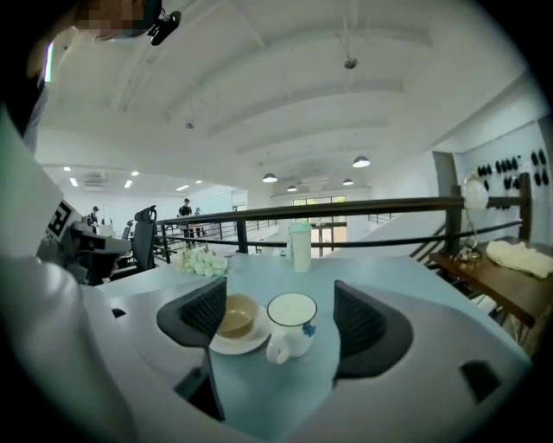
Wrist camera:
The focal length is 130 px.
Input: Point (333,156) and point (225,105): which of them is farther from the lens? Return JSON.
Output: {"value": "point (333,156)"}
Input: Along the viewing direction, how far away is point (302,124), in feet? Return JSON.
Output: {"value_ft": 11}
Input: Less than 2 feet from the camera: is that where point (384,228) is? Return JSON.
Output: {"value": false}
